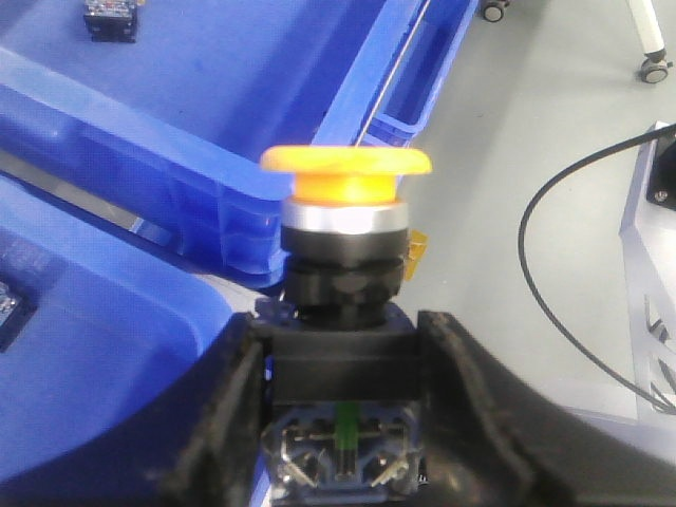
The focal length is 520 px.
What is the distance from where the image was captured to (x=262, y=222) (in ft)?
0.861

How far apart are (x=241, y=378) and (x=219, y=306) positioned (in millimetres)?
103

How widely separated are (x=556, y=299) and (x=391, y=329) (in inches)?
49.14

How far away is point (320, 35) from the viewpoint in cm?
45.2

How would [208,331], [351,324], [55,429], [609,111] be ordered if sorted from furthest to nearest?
1. [609,111]
2. [55,429]
3. [208,331]
4. [351,324]

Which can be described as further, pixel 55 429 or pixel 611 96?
pixel 611 96

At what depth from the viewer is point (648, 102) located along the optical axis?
59.07 inches

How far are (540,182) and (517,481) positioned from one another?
1396mm

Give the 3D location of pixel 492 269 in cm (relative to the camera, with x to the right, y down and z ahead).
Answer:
(37.1, 9.6, 125.1)

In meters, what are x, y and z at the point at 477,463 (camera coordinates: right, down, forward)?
(0.022, 0.037, 0.083)

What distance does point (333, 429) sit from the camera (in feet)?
0.366

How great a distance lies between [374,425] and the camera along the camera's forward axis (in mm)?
113

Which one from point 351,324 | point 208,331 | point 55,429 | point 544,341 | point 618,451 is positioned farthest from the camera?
point 544,341

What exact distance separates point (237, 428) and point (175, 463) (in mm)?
26

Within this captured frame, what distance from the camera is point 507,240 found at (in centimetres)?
128.6

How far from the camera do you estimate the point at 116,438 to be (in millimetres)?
71

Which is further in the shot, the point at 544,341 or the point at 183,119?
the point at 544,341

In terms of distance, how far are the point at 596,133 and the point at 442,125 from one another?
42.7cm

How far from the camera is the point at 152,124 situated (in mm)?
214

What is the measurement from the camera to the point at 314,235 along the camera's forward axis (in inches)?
4.25

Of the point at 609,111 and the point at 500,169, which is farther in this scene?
the point at 609,111

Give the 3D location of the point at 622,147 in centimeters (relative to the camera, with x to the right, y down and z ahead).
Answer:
(21.4, -6.2, 39.3)

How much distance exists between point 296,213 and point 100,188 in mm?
217
